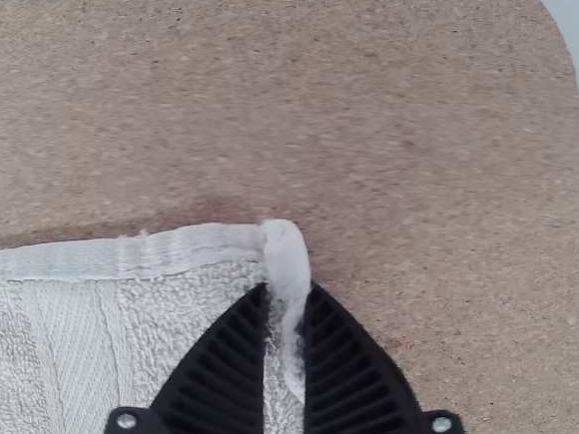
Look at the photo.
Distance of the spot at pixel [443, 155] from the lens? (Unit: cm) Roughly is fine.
Somewhere near 12 cm.
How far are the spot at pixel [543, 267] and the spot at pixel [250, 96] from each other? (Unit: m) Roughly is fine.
0.08 m or so.
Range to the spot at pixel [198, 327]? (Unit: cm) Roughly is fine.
Maybe 13 cm.
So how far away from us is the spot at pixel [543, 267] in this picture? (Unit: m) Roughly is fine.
Its depth is about 0.12 m.
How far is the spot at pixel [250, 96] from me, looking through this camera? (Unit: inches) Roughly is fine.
Somewhere near 5 in.
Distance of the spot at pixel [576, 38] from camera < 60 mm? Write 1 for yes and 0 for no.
0
